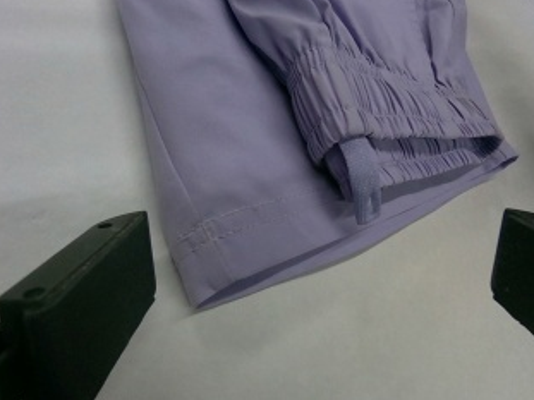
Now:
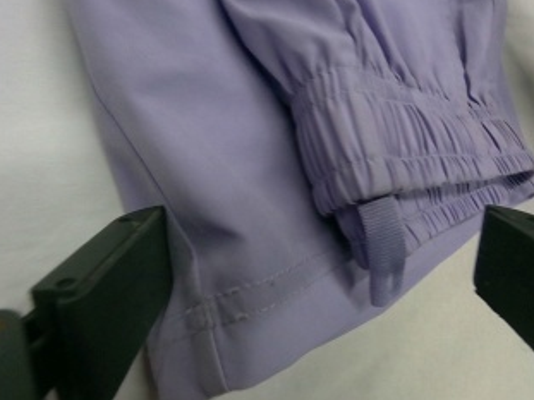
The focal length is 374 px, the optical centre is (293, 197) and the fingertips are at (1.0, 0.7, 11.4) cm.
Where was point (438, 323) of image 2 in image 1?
[425, 267]
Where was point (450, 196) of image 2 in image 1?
[423, 155]
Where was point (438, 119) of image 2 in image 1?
[405, 91]
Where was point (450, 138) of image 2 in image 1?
[416, 104]
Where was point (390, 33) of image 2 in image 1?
[359, 26]
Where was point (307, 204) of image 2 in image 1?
[304, 157]
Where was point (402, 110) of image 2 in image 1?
[372, 81]
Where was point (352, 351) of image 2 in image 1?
[348, 279]
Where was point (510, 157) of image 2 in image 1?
[473, 124]
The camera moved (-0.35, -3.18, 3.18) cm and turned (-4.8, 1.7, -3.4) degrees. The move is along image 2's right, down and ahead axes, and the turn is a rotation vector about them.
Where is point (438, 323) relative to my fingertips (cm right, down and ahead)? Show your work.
In image 1: (425, 267)
Lens distortion: small
With the camera's turn undone = (425, 267) rotated by (4.8, -1.7, 3.4) degrees = (408, 242)
Shift in y = 242 − 323 = -81 px
Pixels from centre = 242 − 197 = 45 px
Depth = (focal length × move down − pixels from centre × move ahead) ÷ shift = (374 × (-3.18) − 45 × 3.18) ÷ (-81) = (-1189.32 − 143.1) ÷ (-81) = -1332.42 ÷ (-81) = 16.4 cm
Right of the camera = (x − centre x) × depth ÷ focal length = (438 − 293) × 16.4 ÷ 374 = 6.4 cm
Down from the camera = (y − centre y) × depth ÷ focal length = (323 − 197) × 16.4 ÷ 374 = 5.5 cm
From the fingertips = (right, down, depth) − fingertips = (6.4, 5.5, 16.4) − (1.0, 0.7, 11.4) = (5.4, 4.8, 5.0) cm
Between the fingers? no
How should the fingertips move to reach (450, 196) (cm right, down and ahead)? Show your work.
In image 1: (423, 155)
Lens distortion: small
With the camera's turn undone = (423, 155) rotated by (4.8, -1.7, 3.4) degrees = (415, 131)
Shift in y = 131 − 196 = -65 px
Pixels from centre = 131 − 197 = -66 px
Depth = (focal length × move down − pixels from centre × move ahead) ÷ shift = (374 × (-3.18) − (-66) × 3.18) ÷ (-65) = (-1189.32 − (-209.88)) ÷ (-65) = -979.44 ÷ (-65) = 15.1 cm
Right of the camera = (x − centre x) × depth ÷ focal length = (450 − 293) × 15.1 ÷ 374 = 6.3 cm
Down from the camera = (y − centre y) × depth ÷ focal length = (196 − 197) × 15.1 ÷ 374 = 0.0 cm
From the fingertips = (right, down, depth) − fingertips = (6.3, 0.0, 15.1) − (1.0, 0.7, 11.4) = (5.3, -0.7, 3.7) cm
Between the fingers? no
